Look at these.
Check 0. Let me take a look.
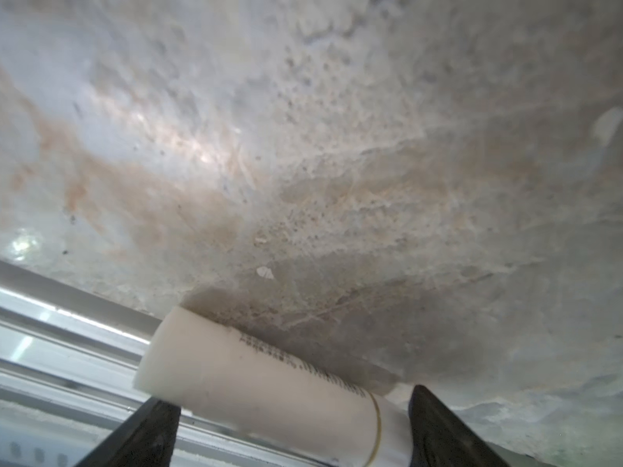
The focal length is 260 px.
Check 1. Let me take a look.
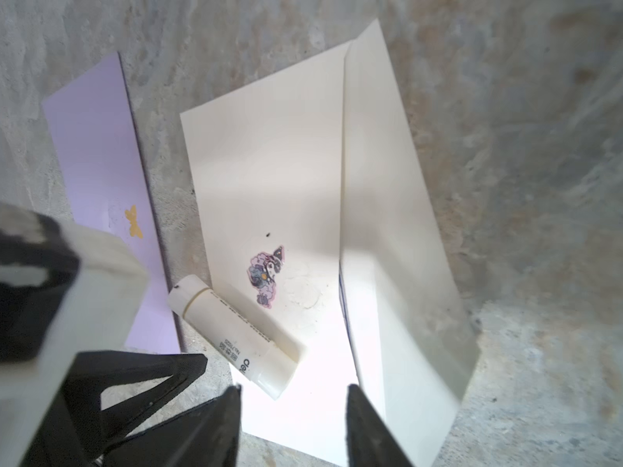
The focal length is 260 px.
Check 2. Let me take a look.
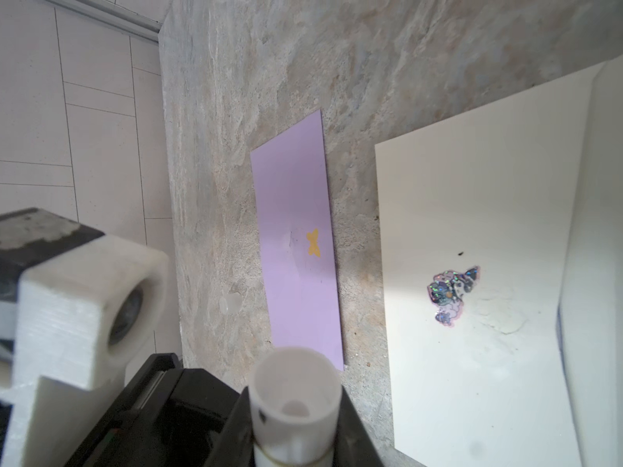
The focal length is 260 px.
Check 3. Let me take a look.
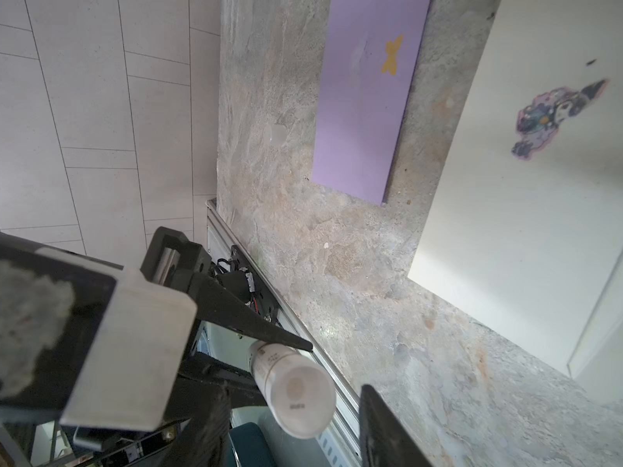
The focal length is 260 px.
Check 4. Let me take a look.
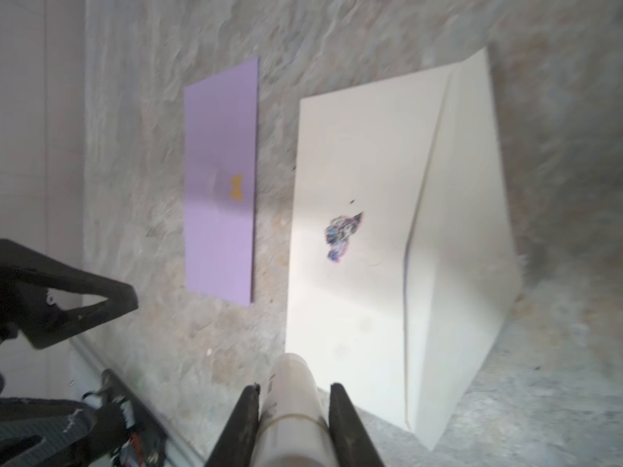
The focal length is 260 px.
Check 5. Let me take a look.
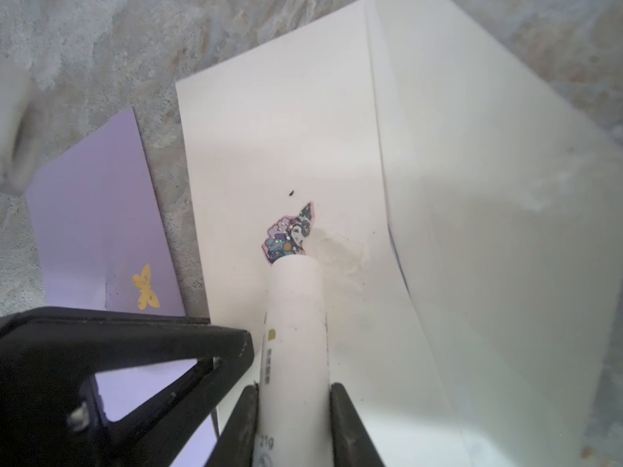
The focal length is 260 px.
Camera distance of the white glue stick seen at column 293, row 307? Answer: 96 millimetres.
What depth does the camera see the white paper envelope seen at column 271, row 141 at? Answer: 142 millimetres.
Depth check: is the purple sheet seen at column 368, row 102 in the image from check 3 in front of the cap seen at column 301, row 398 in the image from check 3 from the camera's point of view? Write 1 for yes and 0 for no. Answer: 0
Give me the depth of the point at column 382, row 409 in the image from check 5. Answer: 117 millimetres.
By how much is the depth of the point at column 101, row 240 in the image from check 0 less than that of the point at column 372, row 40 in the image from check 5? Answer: 65 millimetres.
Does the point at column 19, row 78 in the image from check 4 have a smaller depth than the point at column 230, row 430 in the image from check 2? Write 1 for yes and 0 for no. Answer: 0
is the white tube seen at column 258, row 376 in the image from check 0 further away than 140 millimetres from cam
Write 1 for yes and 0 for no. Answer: 0
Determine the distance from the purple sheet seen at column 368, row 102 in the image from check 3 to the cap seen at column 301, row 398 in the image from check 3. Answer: 235 millimetres.
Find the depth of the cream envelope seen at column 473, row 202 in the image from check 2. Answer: 165 millimetres.
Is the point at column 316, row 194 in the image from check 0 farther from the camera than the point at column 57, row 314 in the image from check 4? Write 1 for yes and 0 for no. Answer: 0
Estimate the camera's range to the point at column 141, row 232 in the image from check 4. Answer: 369 millimetres.
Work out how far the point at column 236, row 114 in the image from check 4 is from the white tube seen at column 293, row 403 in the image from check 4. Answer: 256 millimetres.
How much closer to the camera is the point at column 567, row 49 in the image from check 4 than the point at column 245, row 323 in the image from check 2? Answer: 216 millimetres.
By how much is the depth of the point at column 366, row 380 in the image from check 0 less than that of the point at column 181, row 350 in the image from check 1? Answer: 106 millimetres.
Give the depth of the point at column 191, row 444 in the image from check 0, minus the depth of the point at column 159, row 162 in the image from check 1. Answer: -67 millimetres.
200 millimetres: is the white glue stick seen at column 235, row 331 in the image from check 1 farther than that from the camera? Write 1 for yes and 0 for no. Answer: 0
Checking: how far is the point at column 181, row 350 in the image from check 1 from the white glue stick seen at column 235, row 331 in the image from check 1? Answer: 88 millimetres.
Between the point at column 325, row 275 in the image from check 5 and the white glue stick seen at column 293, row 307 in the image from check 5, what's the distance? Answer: 36 millimetres.
